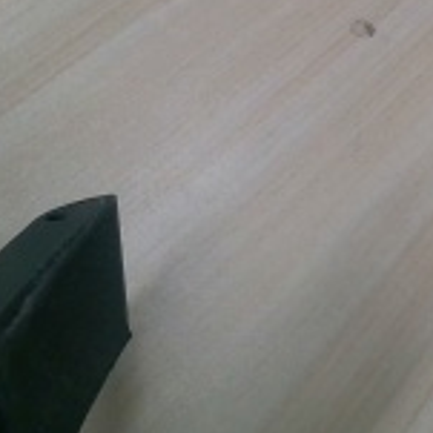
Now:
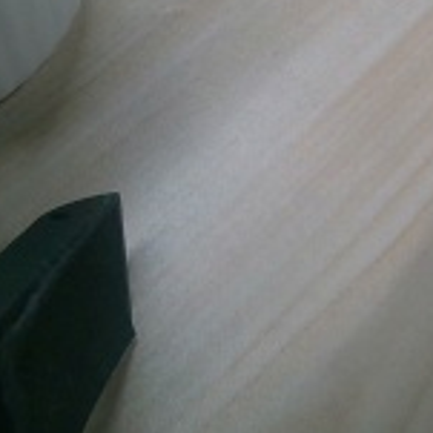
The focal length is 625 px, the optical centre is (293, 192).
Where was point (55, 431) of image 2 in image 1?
on the gripper
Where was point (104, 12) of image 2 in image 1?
out of view
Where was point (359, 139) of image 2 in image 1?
out of view
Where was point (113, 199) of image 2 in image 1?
on the gripper
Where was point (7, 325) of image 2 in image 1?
on the gripper
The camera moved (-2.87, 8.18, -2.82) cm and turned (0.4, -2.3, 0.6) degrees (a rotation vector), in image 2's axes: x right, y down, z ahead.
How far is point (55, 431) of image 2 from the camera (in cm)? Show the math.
In image 1: it moves with the camera, so can't triangulate
Depth by eye ~ 7.0 cm
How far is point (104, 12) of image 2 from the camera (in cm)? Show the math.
In image 1: out of view, so can't triangulate
Depth by eye ~ 13.0 cm
